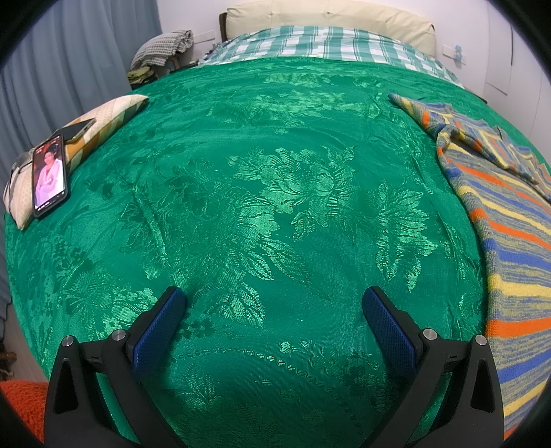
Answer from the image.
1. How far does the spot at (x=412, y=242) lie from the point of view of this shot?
Estimated at 9.3 centimeters.
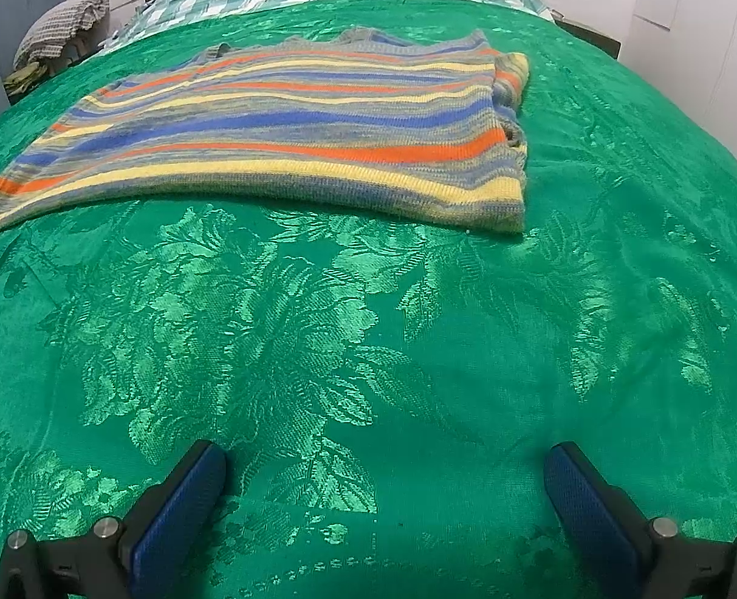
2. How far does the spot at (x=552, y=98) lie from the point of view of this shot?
Estimated at 21.3 centimeters.
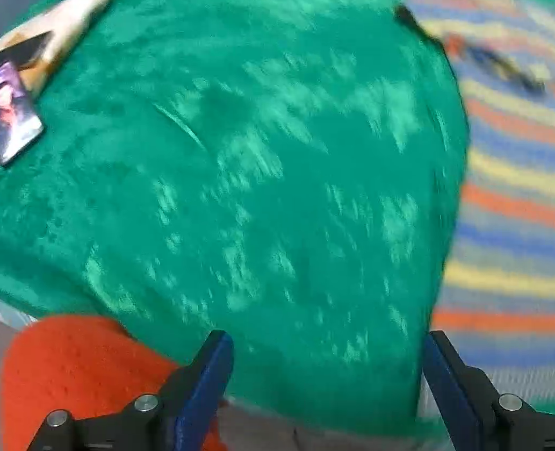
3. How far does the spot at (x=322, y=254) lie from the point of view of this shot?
Estimated at 22.7 centimeters.
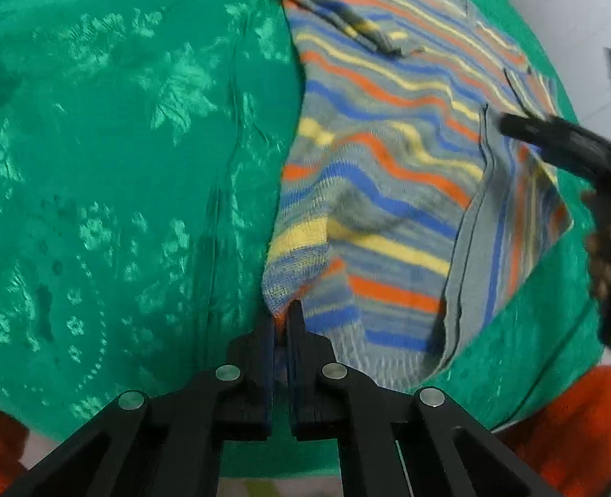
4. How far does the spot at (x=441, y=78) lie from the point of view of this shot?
Estimated at 23.5 centimeters.
